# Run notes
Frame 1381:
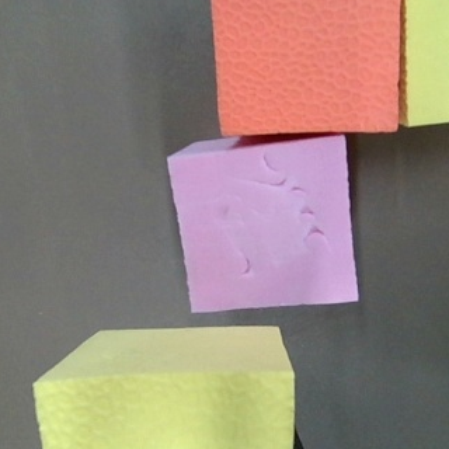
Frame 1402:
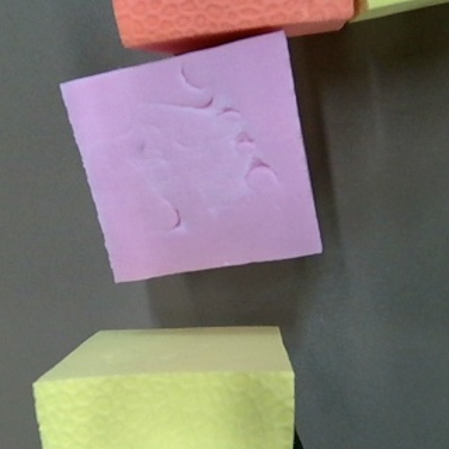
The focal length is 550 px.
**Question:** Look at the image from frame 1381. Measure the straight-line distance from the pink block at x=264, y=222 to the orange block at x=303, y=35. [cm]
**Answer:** 6.4 centimetres

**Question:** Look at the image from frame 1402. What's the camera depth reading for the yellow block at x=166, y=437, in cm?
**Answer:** 12.2 centimetres

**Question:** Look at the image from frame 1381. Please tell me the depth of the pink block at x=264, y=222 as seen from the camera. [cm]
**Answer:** 19.6 centimetres

